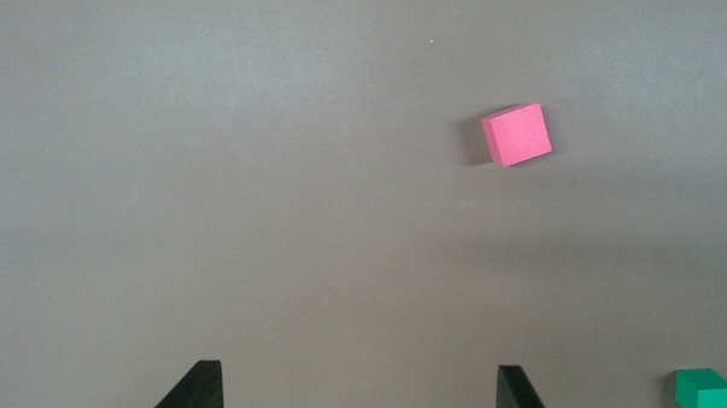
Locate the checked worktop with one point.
I can't see the checked worktop here.
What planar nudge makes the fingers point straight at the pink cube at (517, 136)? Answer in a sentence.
To line the gripper up with the pink cube at (517, 136), it should move 15.9 cm right and 11.9 cm up.
